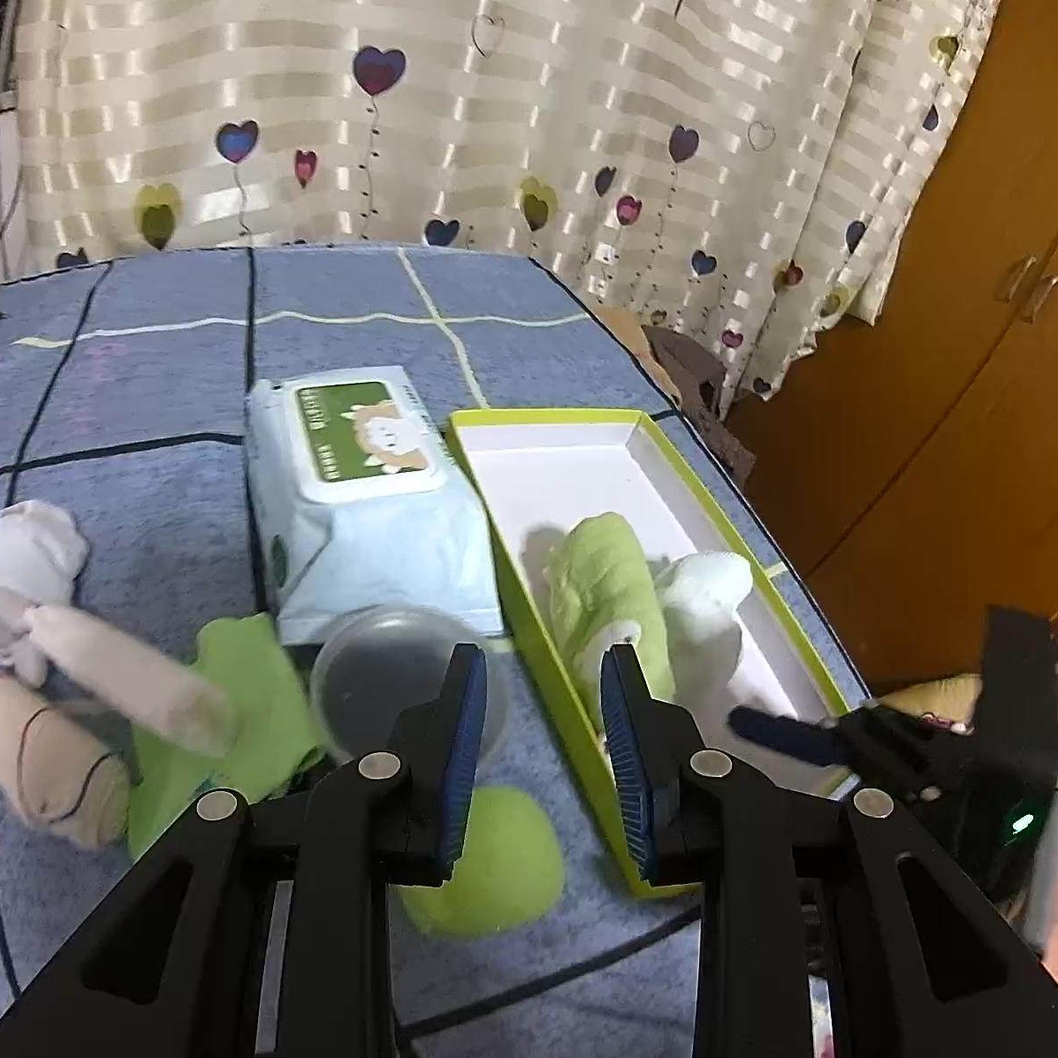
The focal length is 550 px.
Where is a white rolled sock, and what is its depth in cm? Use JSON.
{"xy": [704, 589], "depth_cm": 26.6}
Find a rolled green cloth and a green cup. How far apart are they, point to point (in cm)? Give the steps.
Rolled green cloth: at (598, 589), depth: about 24.2 cm
Green cup: at (489, 849), depth: about 14.6 cm
Gap in the image plane: about 8.3 cm
Depth gap = 24.2 - 14.6 = 9.6 cm
Total distance = sqrt(gap in the image plane^2 + depth gap^2) = sqrt(8.3^2 + 9.6^2) = 12.7 cm
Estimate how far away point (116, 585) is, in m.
0.209
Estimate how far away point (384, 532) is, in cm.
20.9
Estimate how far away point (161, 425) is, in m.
0.279
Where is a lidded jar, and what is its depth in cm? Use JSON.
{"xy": [399, 690], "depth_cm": 17.8}
